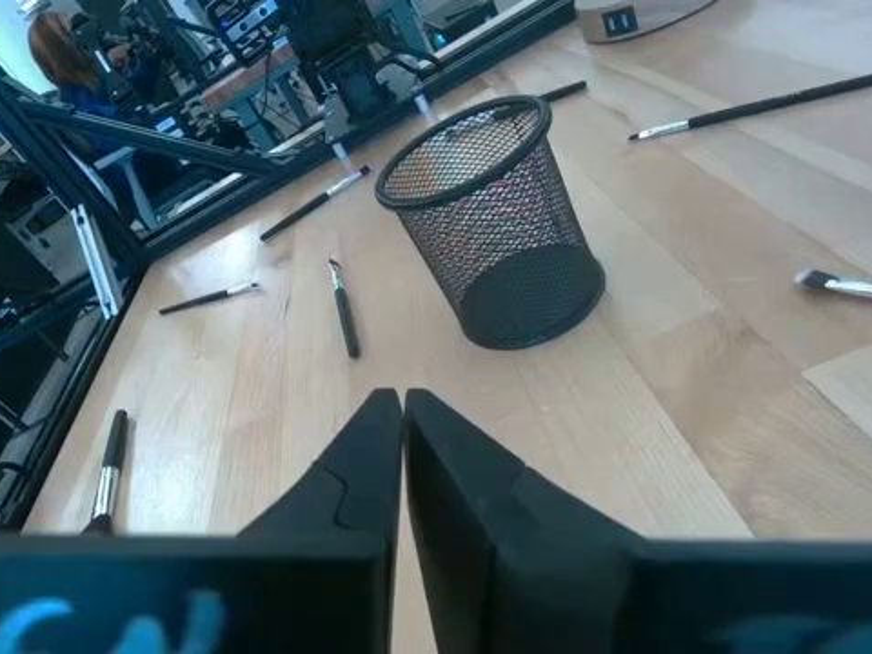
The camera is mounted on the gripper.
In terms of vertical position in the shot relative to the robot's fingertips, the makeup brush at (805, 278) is further up.
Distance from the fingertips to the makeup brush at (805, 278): 9.1 inches.
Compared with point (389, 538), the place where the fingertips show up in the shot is higher.
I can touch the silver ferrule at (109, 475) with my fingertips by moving 7.2 inches to the left, 7.4 inches down and 10.2 inches forward.
